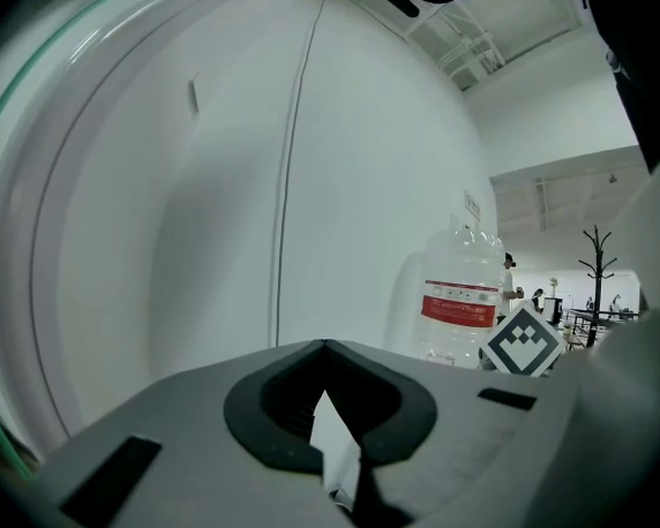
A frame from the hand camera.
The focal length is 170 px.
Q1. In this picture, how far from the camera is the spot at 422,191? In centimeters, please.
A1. Approx. 59.0 cm.

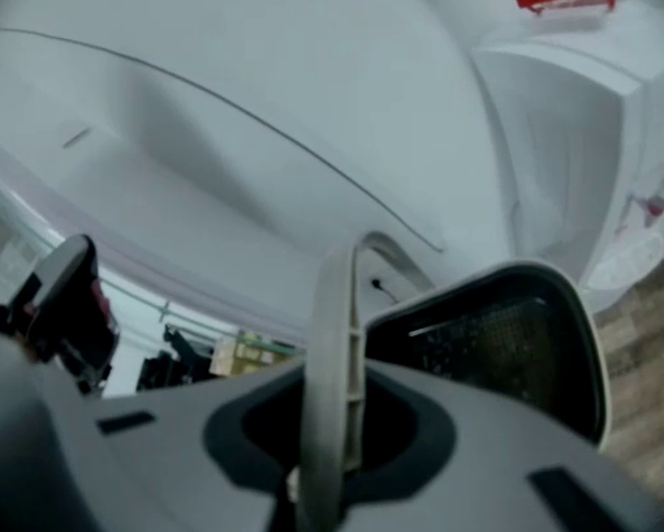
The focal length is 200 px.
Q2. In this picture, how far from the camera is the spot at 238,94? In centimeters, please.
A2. Approx. 27.5 cm.

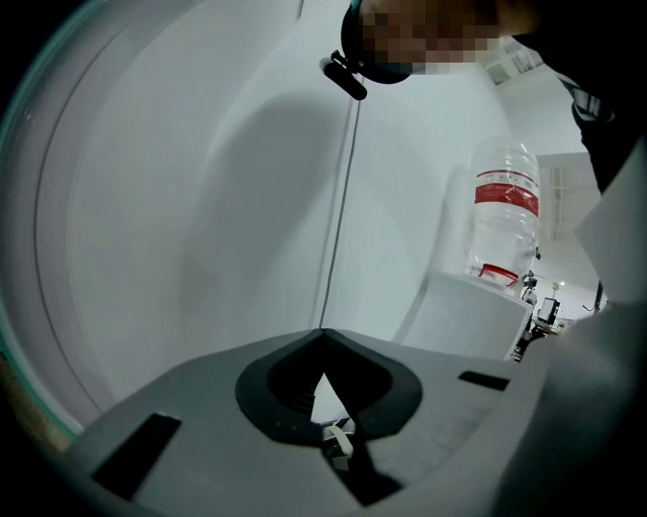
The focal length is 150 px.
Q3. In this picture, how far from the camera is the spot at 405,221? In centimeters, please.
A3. Approx. 34.0 cm.

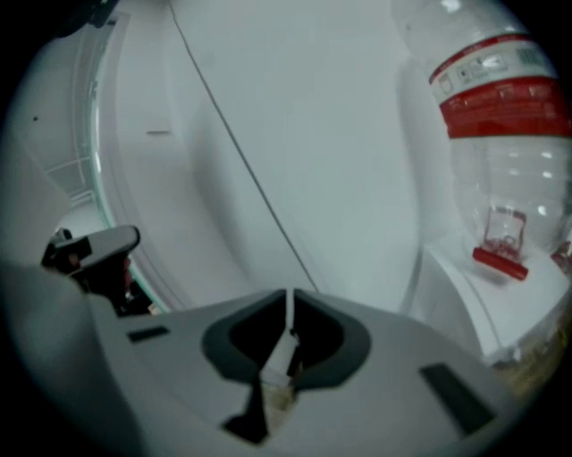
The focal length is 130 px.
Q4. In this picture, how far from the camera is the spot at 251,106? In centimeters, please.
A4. Approx. 25.4 cm.

